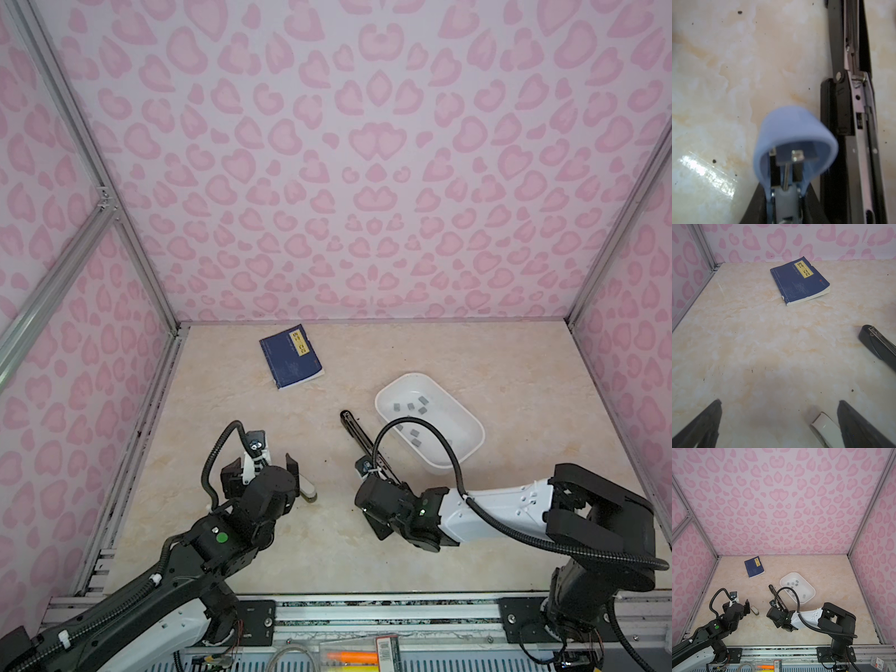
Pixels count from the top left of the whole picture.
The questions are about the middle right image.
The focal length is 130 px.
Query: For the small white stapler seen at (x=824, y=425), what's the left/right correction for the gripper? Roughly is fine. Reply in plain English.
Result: That's 6 cm right.
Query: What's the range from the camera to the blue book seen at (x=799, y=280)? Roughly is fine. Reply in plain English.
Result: Maybe 39 cm.
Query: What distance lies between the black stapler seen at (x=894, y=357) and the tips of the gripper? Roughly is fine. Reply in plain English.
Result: 23 cm.
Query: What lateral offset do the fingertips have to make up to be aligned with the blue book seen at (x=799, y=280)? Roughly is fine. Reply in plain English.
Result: 7 cm right, more or less.
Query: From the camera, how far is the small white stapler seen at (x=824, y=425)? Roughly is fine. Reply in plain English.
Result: 17 cm, roughly.
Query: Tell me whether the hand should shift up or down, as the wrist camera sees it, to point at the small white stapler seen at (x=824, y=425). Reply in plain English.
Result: Shift down, then it points at the small white stapler seen at (x=824, y=425).
